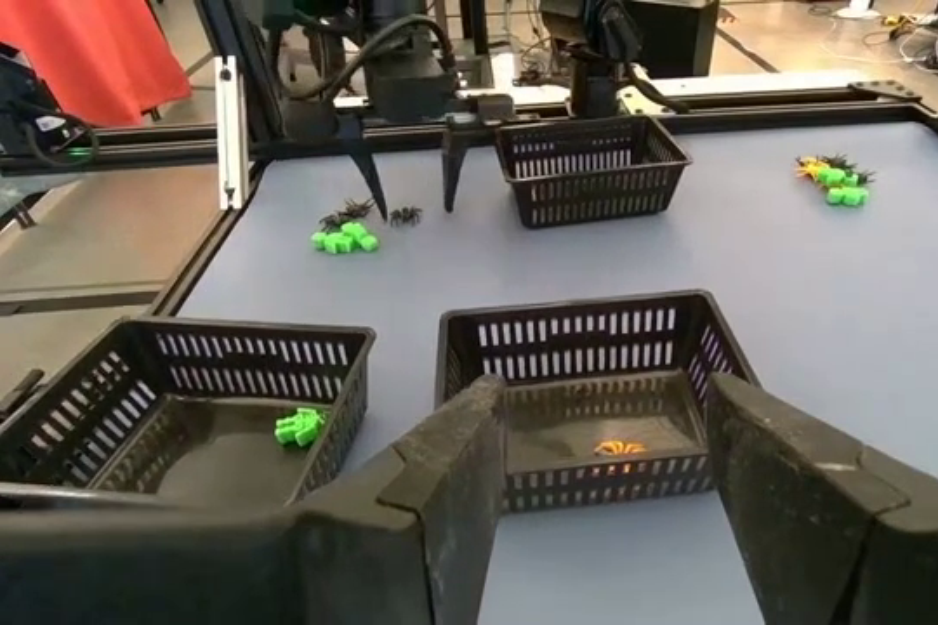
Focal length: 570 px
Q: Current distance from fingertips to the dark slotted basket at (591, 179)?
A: 367 millimeters
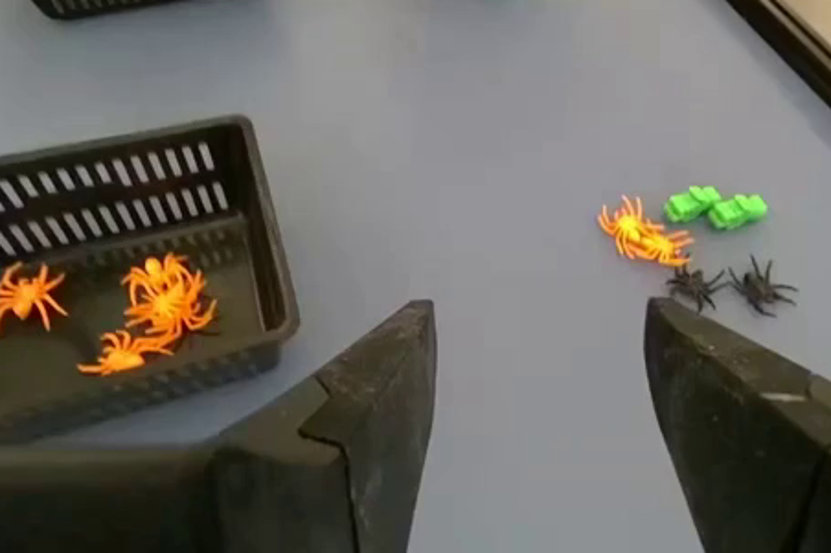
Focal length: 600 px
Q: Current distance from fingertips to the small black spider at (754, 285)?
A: 232 millimeters
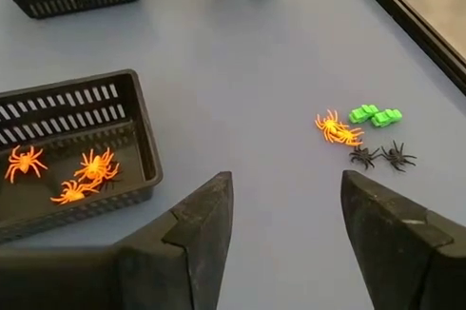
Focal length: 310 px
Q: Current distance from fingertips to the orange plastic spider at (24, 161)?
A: 250 millimeters
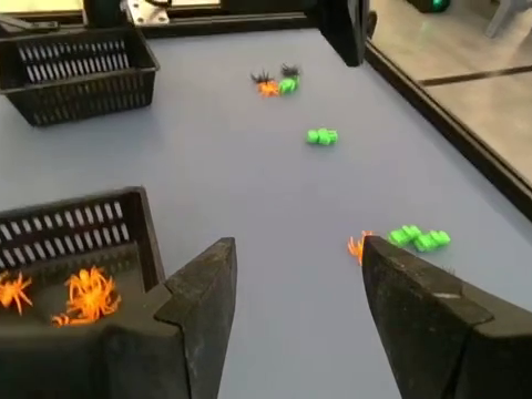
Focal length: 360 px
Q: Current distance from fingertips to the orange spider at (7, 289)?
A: 247 millimeters
